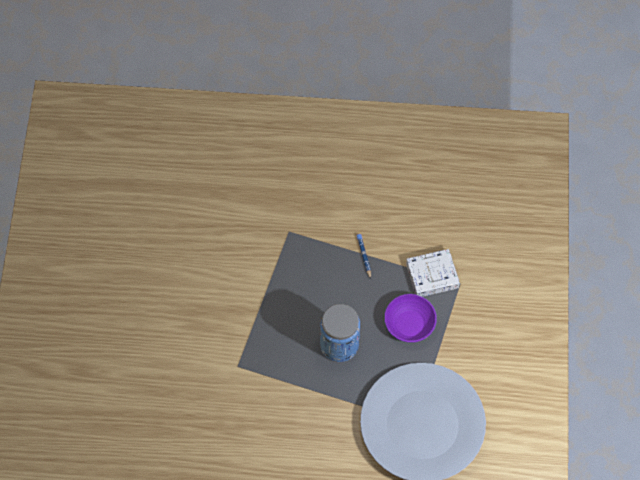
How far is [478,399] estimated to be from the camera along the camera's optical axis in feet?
10.447

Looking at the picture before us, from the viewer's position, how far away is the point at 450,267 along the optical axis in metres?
3.305

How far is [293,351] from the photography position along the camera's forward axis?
3252 millimetres

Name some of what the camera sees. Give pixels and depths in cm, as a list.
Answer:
- jar (339,332): 312.9 cm
- plate (423,422): 318.3 cm

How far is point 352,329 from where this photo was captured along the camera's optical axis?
3.131 m

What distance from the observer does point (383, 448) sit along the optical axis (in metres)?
3.151

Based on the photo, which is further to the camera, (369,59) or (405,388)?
(369,59)

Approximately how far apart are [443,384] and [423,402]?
0.055m

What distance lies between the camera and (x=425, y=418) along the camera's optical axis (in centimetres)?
318.7

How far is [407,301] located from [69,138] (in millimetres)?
827

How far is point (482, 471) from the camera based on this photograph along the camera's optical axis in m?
3.146

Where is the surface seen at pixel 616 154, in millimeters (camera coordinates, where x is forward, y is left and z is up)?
(4136, -772, 222)

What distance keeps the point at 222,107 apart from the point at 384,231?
1.522 feet

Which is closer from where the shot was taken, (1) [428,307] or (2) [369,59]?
(1) [428,307]

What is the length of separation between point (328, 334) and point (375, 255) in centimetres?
28.2

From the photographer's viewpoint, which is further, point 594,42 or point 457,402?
point 594,42

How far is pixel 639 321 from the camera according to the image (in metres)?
3.934

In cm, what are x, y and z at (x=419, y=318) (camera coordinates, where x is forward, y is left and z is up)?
(328.0, -20.5, -16.2)
